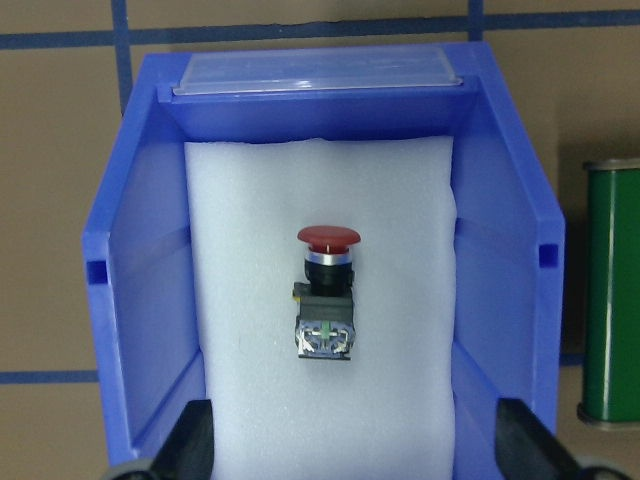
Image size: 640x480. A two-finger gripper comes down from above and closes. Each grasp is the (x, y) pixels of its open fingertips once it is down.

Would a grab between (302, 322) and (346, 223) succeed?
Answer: No

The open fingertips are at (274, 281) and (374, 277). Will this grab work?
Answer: Yes

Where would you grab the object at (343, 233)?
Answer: [[278, 285], [367, 289]]

